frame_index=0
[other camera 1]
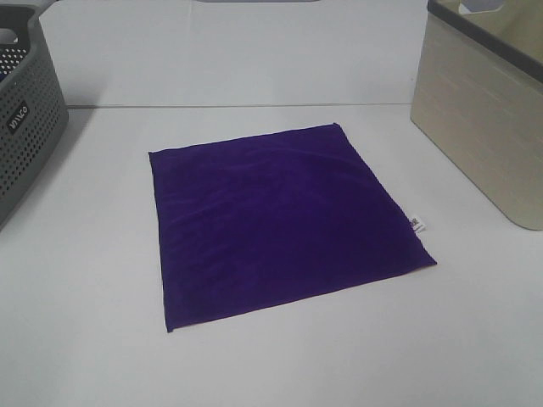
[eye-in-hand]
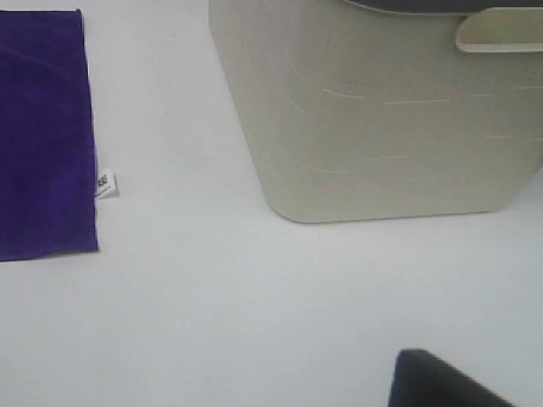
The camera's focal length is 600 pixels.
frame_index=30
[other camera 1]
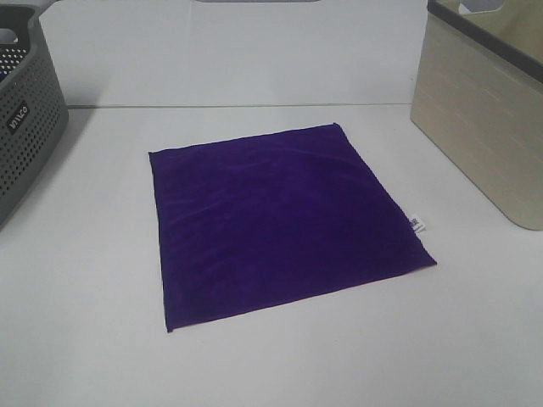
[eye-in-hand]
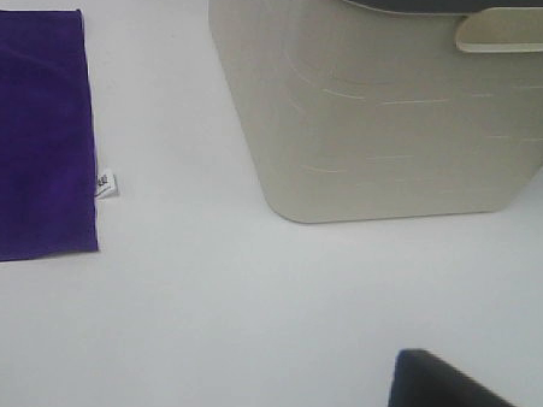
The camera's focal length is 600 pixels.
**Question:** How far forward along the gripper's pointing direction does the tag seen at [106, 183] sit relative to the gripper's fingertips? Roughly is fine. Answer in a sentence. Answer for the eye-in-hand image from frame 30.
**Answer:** The tag seen at [106, 183] is 36 centimeters ahead.

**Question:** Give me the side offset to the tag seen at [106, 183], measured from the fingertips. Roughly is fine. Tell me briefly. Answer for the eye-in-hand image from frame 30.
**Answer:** Just about 5 centimeters left.

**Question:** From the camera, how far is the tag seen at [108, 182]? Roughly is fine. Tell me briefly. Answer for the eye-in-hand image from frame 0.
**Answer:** Roughly 48 centimeters from the viewpoint.

